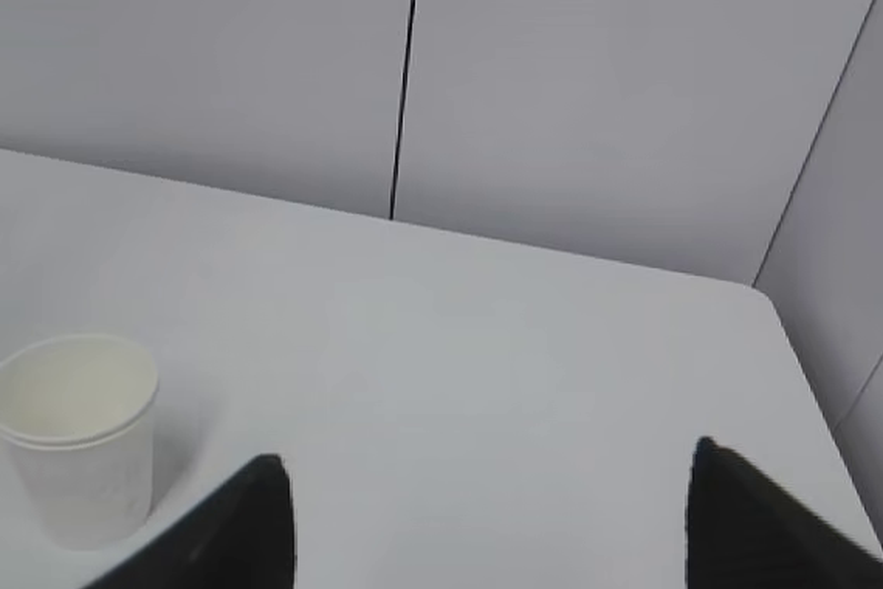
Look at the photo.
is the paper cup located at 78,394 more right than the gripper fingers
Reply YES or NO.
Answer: NO
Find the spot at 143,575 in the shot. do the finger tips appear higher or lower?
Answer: higher
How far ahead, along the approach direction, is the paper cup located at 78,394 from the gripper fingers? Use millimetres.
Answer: 251
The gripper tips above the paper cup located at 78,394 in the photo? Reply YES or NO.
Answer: NO
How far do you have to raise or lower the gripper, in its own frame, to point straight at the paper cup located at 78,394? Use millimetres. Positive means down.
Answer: 115
